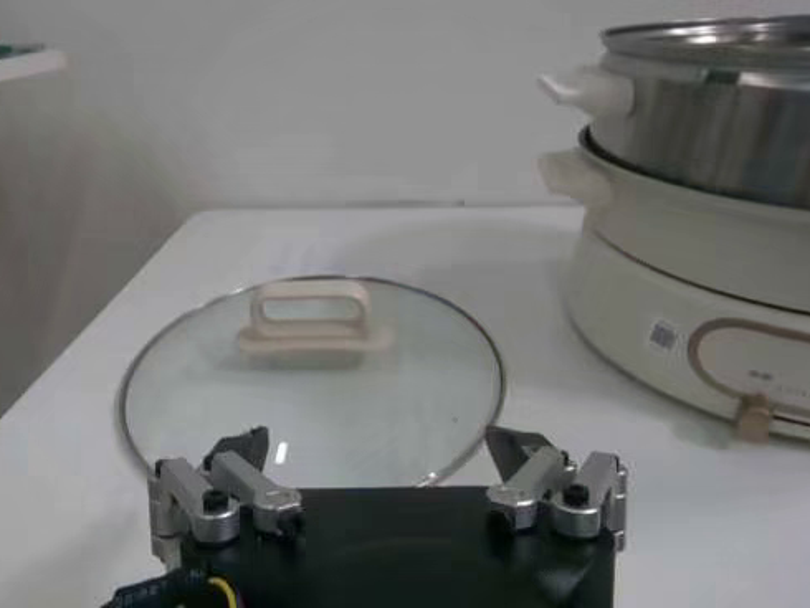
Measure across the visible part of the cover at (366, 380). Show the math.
Actual span ≈ 28.9 cm
Opposite edges: (121, 380), (506, 380)
Span in the image = 506 - 121 = 385 px
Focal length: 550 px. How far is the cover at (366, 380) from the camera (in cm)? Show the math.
Distance = focal length × actual span / span in the image = 550 × 28.9 / 385 = 41.3 cm
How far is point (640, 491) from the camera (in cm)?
30.9
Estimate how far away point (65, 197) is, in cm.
76.8
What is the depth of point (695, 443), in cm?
33.9
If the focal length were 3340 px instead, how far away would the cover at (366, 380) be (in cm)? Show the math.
Distance = focal length × actual span / span in the image = 3340 × 28.9 / 385 = 250.7 cm
